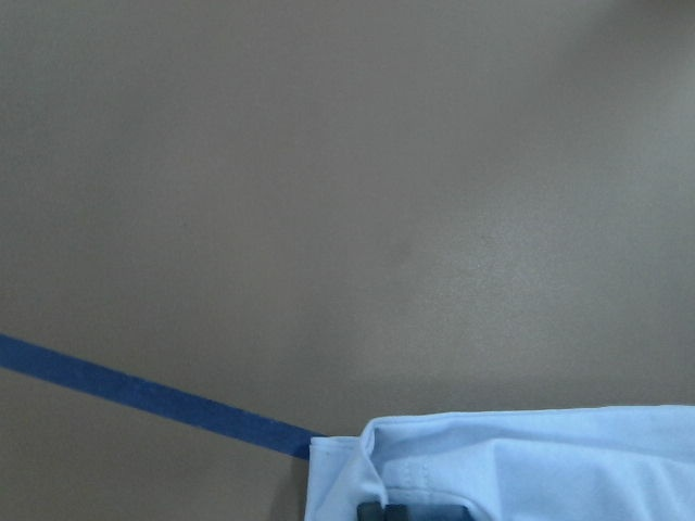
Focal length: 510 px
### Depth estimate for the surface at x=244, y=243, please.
20.5 centimetres

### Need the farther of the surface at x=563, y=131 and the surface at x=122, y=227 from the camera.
The surface at x=563, y=131

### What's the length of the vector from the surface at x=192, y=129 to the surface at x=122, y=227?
5.3 centimetres

